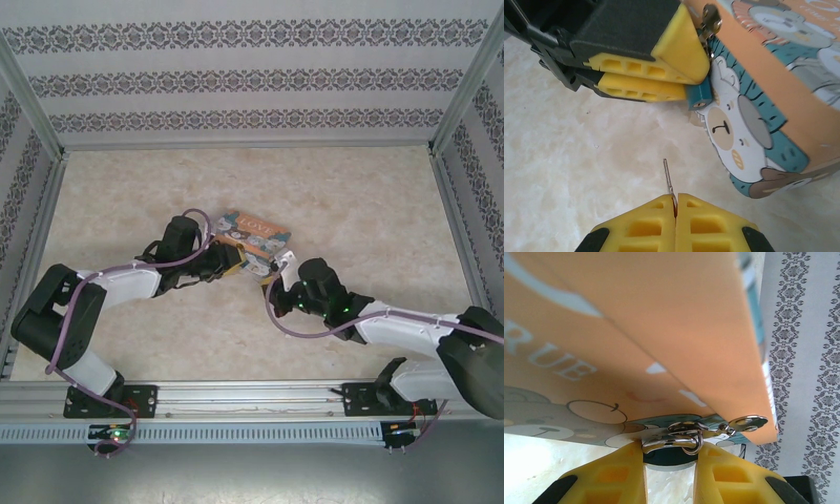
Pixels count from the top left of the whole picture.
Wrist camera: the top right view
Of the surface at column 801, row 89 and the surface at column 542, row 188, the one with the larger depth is the surface at column 542, row 188.
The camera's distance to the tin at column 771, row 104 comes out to 3.3 inches.
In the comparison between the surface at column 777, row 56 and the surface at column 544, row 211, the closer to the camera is the surface at column 777, row 56.
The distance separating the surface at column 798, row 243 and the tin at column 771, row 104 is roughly 4.7 inches.
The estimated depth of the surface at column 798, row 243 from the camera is 5.7 inches.
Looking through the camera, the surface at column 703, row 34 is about 4.9 inches away.
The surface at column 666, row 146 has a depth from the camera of 8.4 inches.
